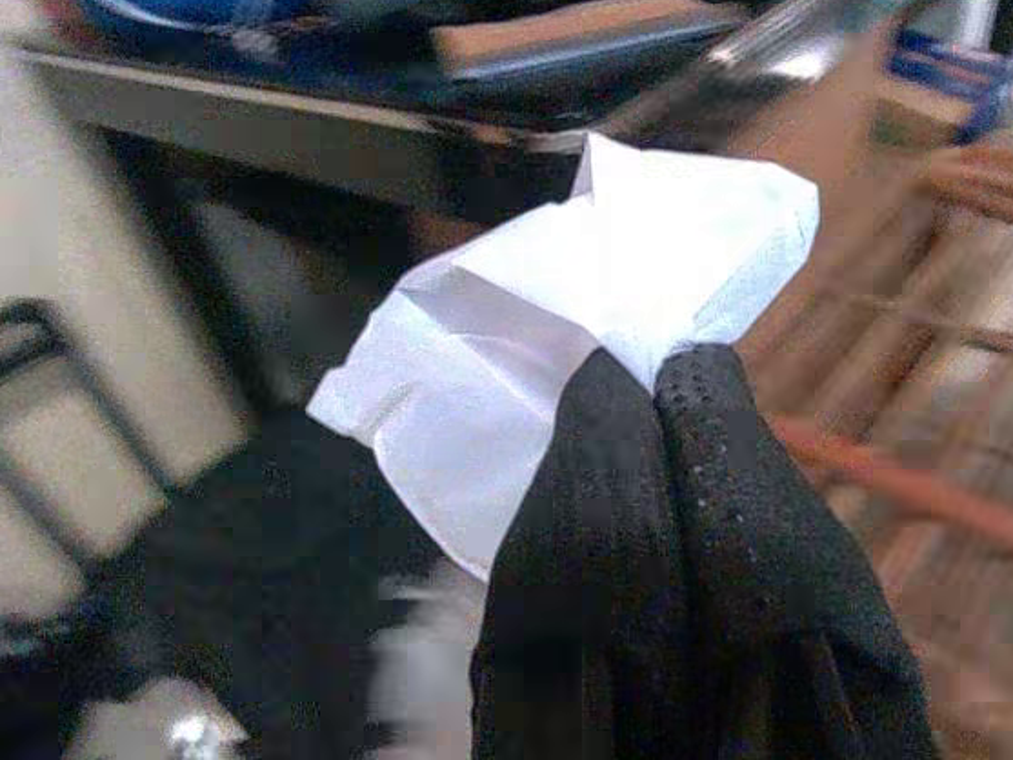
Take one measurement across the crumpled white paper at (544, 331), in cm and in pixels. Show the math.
Physical size ≈ 7.8 cm
Edge pixels: (389, 482), (724, 159)
Size in the image = √((724 - 389)² + (482 - 159)²) = 465 px
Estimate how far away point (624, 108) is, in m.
0.373
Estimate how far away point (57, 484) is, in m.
0.859
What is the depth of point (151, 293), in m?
0.887
